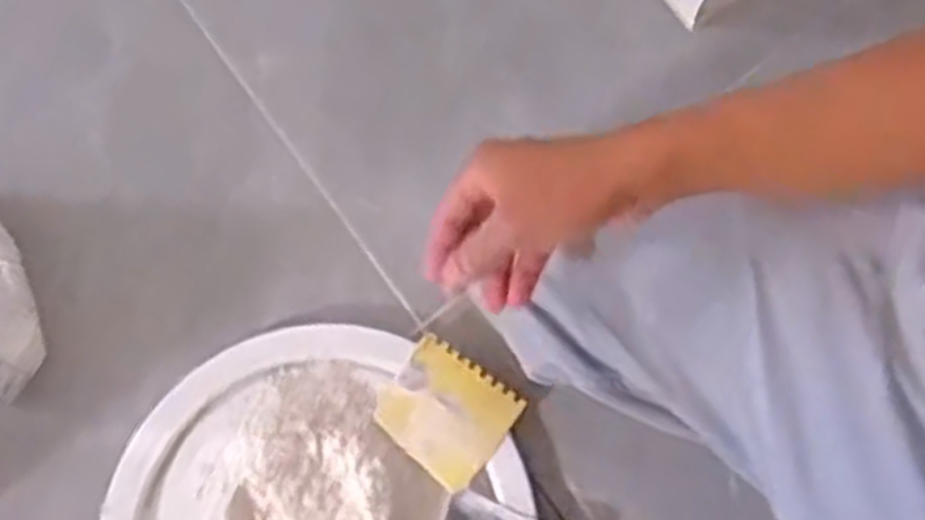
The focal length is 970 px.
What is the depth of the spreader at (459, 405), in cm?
69.8
